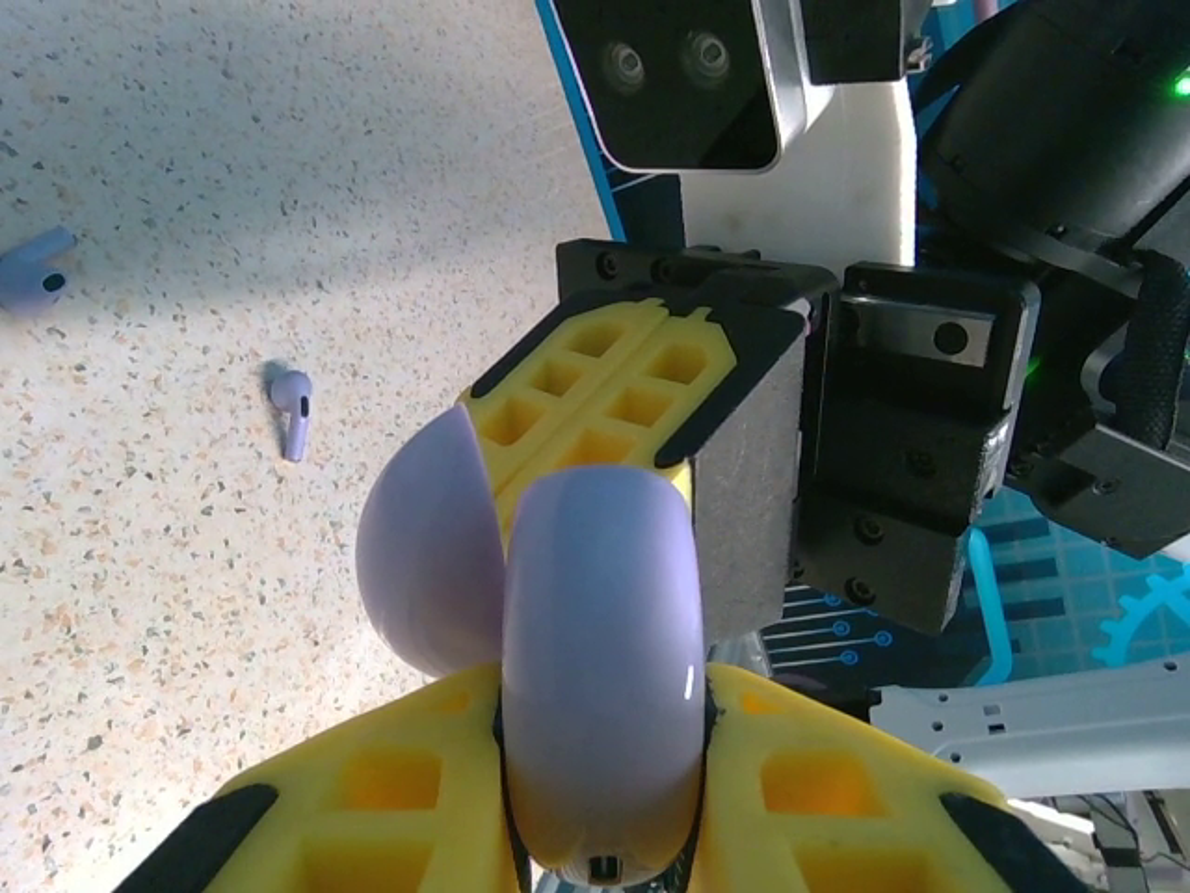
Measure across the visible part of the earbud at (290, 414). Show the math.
Actual size ≈ 3.2 cm
Edge pixels: (290, 371), (290, 460)
Size in the image = 460 − 371 = 89 px
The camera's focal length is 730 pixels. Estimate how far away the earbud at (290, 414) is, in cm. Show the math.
Distance = focal length × actual size ÷ size in the image = 730 × 3.2 ÷ 89 = 26.2 cm
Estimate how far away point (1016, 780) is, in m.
0.376
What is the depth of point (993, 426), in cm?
12.7
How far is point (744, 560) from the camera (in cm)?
12.4
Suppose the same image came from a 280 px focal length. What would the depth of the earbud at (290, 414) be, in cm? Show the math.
Distance = focal length × actual size ÷ size in the image = 280 × 3.2 ÷ 89 = 10.1 cm
